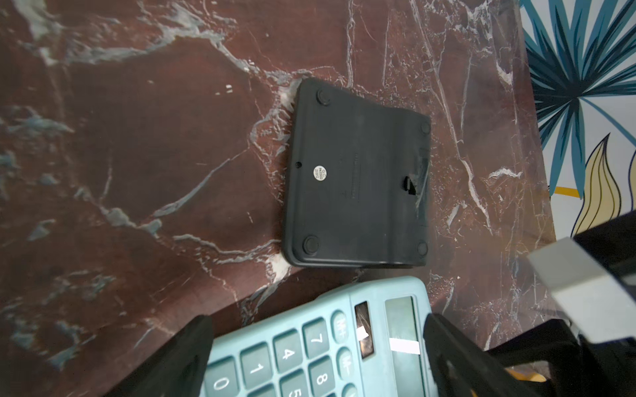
(1) Which direction and how far sideways to align the fingertips with the calculator located at (343,346), in millimeters? A rough figure will do.
Solution: Right: 16 mm.
(2) What forward distance along the gripper's pointing direction separates the fingertips from the calculator located at (343,346), in millimeters? A rough figure will do.
Solution: Approx. 23 mm.
(3) Teleop check: in the wrist view, should I jog up or down to line up with the calculator located at (343,346), and how far, in millimeters? A rough figure will do.
Solution: Down: 53 mm.
